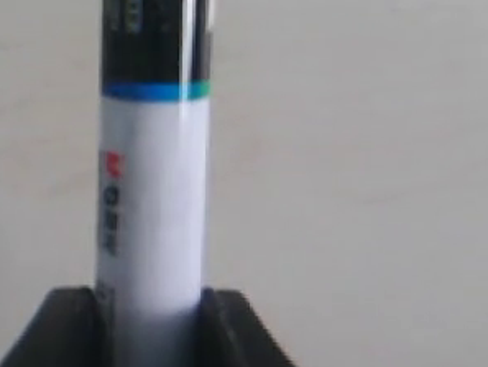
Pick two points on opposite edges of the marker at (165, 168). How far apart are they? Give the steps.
Actual span ≈ 1.4 cm
Opposite edges: (100, 167), (206, 170)
Apparent span = √((206 − 100)² + (170 − 167)²) = 106 px
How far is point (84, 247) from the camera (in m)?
0.15
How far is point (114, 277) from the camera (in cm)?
10.4
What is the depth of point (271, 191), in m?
0.15
